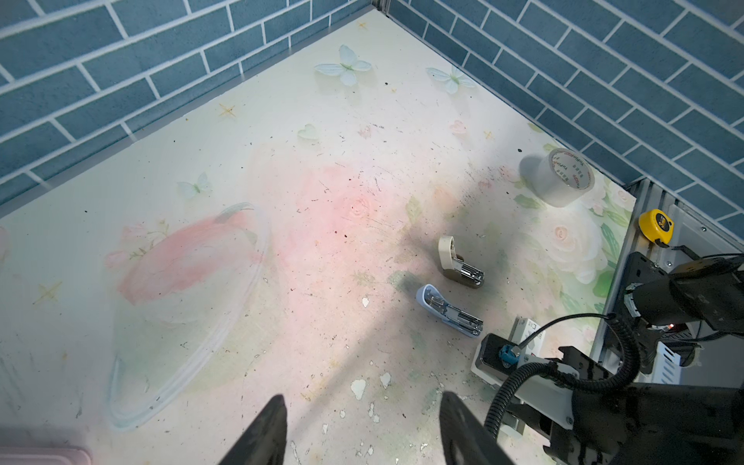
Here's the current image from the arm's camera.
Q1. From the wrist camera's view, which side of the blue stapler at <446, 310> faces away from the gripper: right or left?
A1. Right.

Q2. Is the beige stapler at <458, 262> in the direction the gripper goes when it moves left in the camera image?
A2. No.

